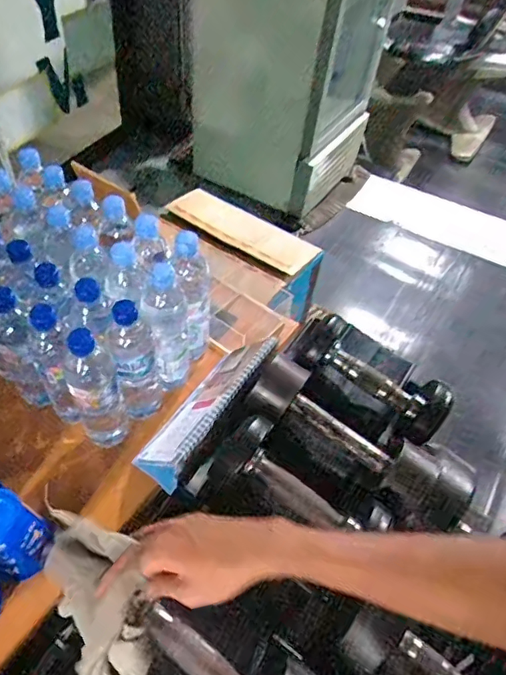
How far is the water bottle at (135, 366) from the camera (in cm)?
70.9
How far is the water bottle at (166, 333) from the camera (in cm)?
73.2
